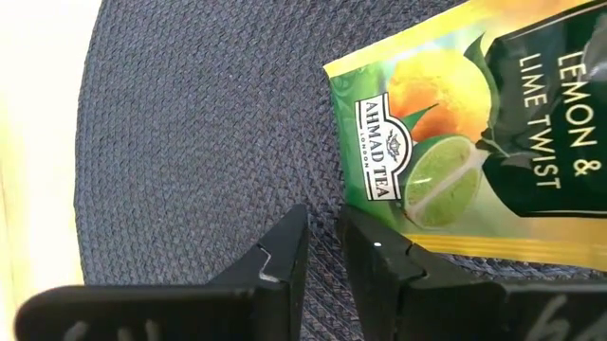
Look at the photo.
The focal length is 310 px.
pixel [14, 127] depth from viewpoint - 0.167 m
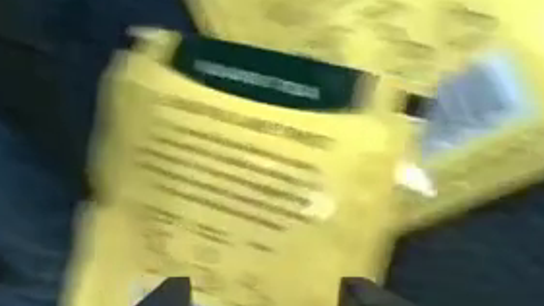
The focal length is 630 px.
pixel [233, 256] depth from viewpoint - 0.123 m
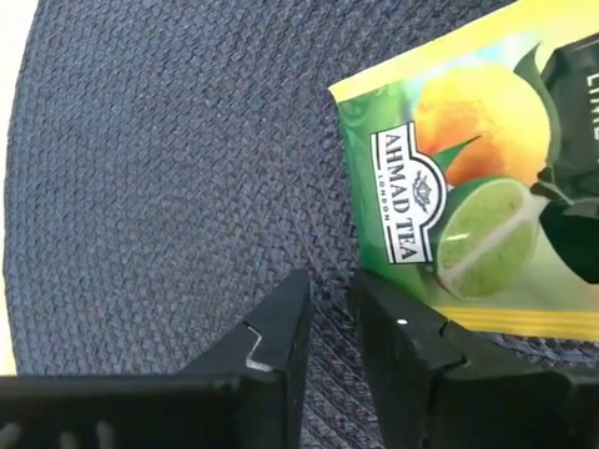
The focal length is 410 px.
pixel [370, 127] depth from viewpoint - 0.105 m
